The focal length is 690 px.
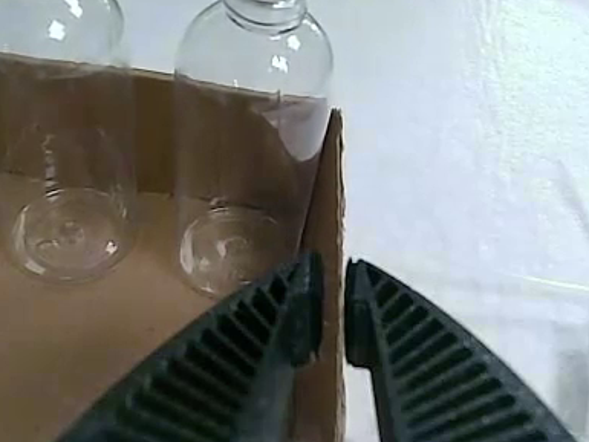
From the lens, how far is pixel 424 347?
109 millimetres

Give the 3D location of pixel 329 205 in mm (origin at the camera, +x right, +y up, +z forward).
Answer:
(11, 5, 213)

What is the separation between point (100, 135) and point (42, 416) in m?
0.09

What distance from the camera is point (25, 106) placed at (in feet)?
0.62

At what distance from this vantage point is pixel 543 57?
1.282 ft

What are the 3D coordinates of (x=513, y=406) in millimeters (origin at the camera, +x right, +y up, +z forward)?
(31, -26, 95)

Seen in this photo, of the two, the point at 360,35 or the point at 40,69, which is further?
the point at 360,35

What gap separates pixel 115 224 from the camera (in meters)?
0.24

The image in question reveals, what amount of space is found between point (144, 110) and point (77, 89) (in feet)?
0.17

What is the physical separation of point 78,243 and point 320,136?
94 mm

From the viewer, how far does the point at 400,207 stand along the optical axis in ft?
0.96

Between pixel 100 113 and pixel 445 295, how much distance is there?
141 millimetres

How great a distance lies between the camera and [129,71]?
0.20 m

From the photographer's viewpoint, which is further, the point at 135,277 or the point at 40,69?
the point at 135,277

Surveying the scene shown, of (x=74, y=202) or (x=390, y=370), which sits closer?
(x=390, y=370)

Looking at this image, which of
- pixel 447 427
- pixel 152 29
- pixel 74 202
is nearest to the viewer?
pixel 447 427

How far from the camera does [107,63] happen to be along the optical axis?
19.0 centimetres

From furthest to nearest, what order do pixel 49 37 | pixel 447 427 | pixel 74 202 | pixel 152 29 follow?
pixel 152 29 → pixel 74 202 → pixel 49 37 → pixel 447 427

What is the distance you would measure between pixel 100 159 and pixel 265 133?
0.180 feet

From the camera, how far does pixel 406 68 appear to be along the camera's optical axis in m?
0.36

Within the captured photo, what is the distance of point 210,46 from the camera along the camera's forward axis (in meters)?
0.18

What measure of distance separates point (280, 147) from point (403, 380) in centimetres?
10.6

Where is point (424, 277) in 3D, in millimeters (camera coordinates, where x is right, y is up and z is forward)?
(51, -22, 267)
